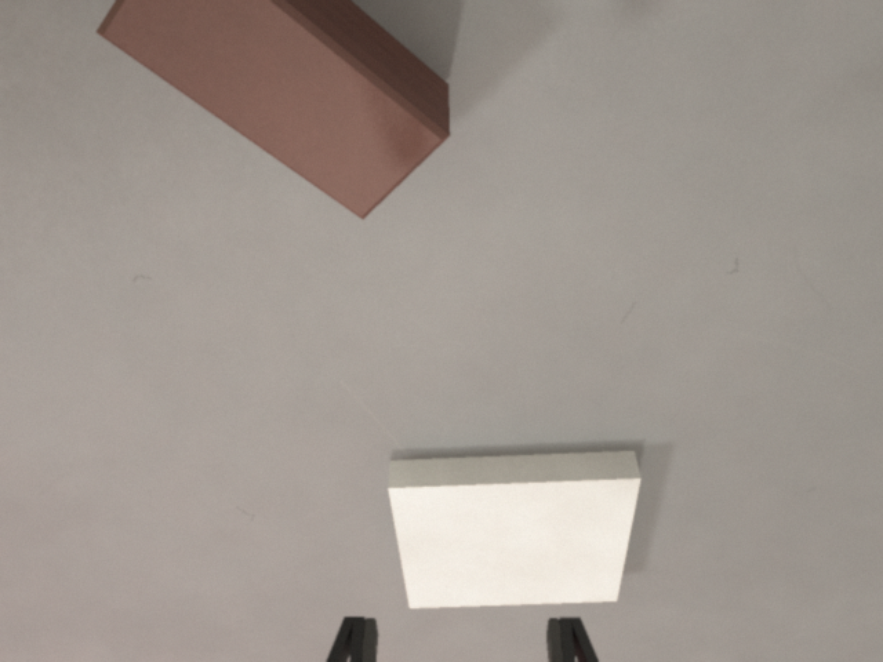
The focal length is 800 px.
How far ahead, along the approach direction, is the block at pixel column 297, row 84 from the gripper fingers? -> roughly 6.0 centimetres
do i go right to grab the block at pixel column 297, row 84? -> nope
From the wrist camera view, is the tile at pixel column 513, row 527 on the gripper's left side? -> nope
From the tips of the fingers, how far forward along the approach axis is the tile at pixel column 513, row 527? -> roughly 7.6 centimetres
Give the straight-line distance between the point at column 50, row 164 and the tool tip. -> roughly 12.1 centimetres
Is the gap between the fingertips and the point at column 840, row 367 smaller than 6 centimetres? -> nope
